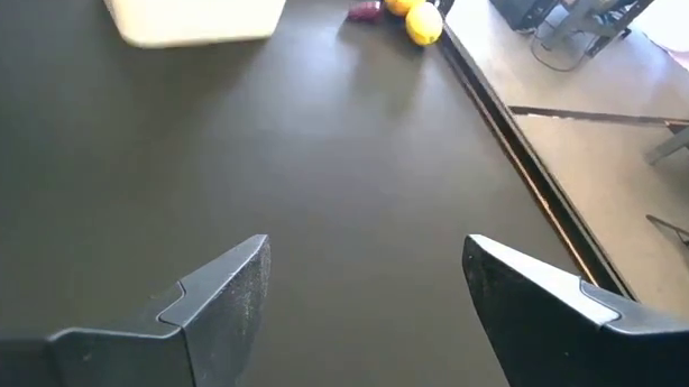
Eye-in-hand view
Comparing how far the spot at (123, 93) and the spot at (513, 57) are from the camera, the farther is the spot at (513, 57).
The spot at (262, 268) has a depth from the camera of 9.7 cm.
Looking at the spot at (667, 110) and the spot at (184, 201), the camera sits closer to the spot at (184, 201).
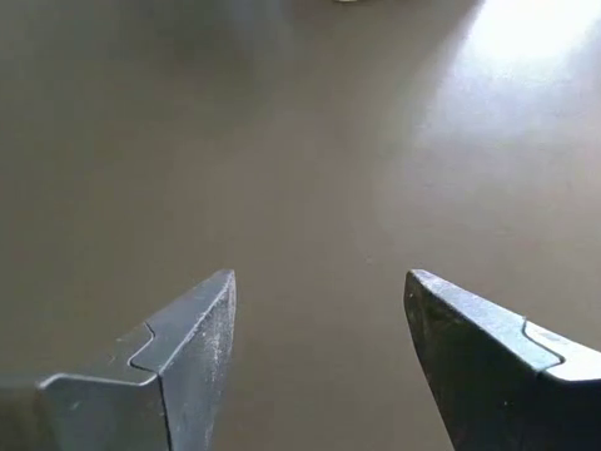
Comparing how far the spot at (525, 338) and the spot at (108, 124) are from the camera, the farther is the spot at (108, 124).
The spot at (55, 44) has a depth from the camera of 26.5 cm.
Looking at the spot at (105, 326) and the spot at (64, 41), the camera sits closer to the spot at (105, 326).
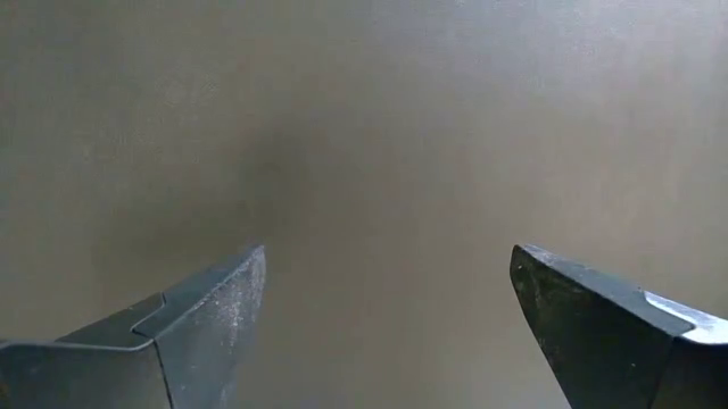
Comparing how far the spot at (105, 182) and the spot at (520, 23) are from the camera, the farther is the spot at (520, 23).
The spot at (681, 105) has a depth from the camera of 22.4 cm.
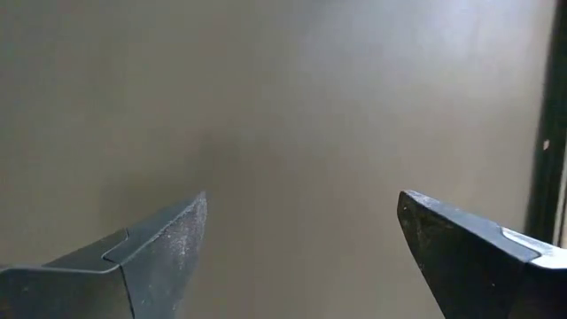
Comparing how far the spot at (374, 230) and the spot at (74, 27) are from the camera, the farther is the spot at (374, 230).
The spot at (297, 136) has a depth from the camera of 21.6 cm.
